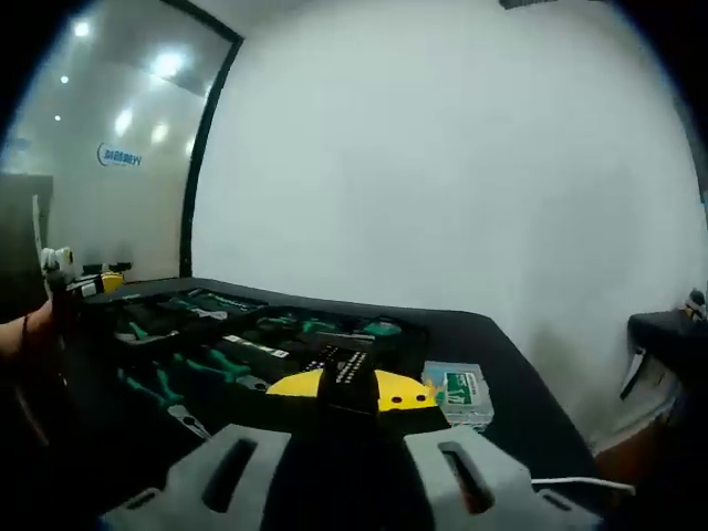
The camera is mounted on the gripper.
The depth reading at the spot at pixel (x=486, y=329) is 43 cm.
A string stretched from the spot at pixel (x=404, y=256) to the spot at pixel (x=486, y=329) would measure 31 cm.
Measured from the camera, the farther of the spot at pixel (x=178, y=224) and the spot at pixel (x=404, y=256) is the spot at pixel (x=178, y=224).
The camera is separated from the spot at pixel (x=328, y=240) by 73 cm.
